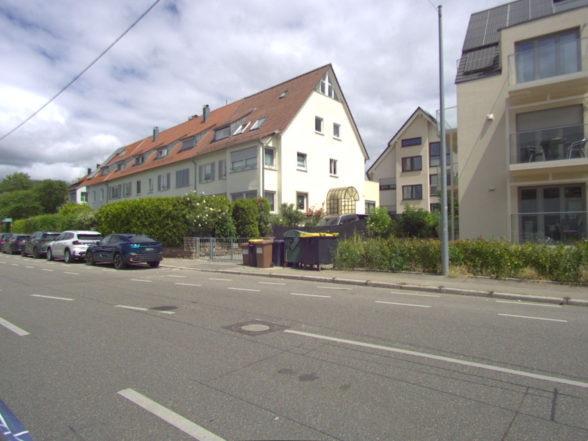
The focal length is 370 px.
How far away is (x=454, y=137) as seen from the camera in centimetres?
1874

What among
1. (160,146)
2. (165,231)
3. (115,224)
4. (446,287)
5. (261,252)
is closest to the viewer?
(446,287)

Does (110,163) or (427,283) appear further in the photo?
(110,163)

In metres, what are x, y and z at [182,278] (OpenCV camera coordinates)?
(-4.00, 1.99, 12.96)

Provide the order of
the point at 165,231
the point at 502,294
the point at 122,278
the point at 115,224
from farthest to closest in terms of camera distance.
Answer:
the point at 115,224
the point at 165,231
the point at 122,278
the point at 502,294

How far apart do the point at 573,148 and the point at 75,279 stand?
17.3 metres

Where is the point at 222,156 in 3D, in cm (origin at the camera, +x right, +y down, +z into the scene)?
(-569, -502, 2911)

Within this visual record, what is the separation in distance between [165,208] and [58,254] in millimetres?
5919

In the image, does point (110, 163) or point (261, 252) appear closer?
point (261, 252)

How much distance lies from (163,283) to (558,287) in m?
10.8

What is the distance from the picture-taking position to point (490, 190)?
48.3 feet

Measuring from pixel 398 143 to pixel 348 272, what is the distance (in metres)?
26.9

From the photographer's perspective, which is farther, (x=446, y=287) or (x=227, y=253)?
(x=227, y=253)

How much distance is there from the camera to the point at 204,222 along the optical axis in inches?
715

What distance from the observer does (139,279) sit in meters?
12.3

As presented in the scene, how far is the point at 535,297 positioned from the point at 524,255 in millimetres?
2487

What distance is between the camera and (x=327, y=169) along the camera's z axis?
93.4ft

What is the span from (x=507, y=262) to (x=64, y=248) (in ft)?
63.3

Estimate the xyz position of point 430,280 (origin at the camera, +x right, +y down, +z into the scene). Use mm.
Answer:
(3894, 1680, 10625)

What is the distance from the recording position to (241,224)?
21337 mm

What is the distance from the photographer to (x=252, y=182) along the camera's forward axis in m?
24.4

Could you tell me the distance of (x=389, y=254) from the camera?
12.3 metres

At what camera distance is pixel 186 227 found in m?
18.9
